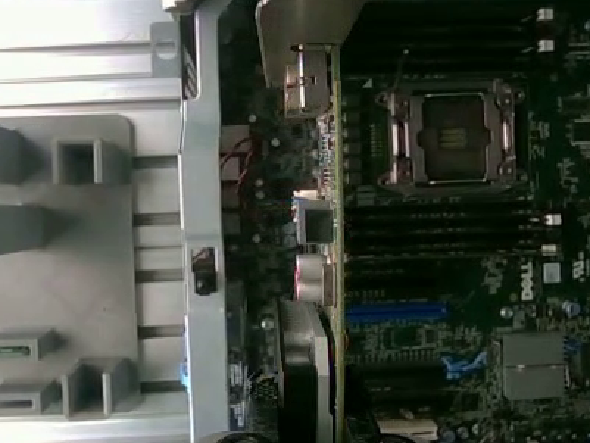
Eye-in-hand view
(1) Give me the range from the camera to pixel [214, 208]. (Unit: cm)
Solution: 23.9 centimeters.
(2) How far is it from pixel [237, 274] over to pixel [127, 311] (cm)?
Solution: 8.6 centimeters.
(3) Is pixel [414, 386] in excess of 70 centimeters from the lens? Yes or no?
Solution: No.
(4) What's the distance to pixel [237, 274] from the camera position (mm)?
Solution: 384 millimeters.
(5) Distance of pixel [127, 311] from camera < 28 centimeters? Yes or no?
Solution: No.
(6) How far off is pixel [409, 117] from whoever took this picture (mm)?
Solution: 390 millimeters.
